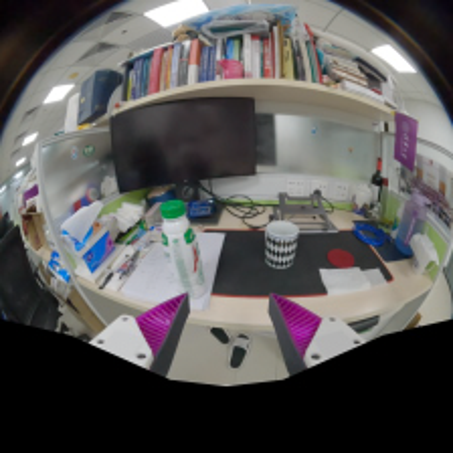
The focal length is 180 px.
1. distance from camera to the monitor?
58.3 cm
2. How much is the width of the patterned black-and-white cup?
7.2 cm
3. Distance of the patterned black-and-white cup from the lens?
38.5 cm
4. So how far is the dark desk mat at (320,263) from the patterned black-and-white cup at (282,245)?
13.6 cm
